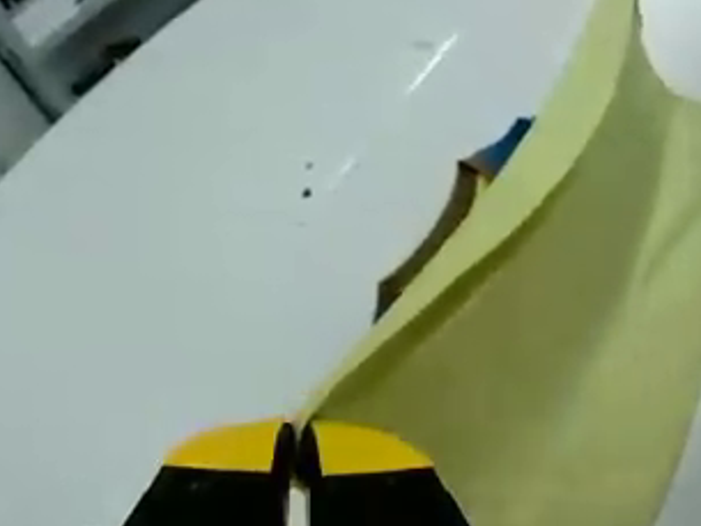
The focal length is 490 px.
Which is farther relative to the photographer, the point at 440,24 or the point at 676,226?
the point at 440,24

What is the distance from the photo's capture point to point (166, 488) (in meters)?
0.078

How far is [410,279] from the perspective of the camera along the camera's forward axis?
323 mm

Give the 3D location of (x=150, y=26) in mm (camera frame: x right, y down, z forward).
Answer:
(-1054, -1245, 2221)

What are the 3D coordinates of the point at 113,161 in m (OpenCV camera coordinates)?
(-0.298, -0.123, 0.557)

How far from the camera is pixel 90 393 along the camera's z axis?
1.152 feet

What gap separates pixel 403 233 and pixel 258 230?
0.125 meters

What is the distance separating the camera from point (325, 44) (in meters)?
0.558

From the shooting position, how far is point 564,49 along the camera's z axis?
1.368ft

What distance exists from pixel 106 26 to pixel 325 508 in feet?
8.531

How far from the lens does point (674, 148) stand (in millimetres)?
287

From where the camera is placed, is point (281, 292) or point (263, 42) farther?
point (263, 42)

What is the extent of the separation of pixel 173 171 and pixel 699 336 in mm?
499

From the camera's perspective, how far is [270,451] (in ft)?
0.313

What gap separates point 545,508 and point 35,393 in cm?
41.2

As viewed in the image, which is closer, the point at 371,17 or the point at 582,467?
the point at 582,467

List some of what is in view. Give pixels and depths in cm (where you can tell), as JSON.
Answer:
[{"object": "brown template", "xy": [447, 228]}, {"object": "yellow garment", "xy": [571, 318]}, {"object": "white table", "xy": [178, 223], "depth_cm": 44.2}]

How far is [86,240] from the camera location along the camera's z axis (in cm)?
47.7
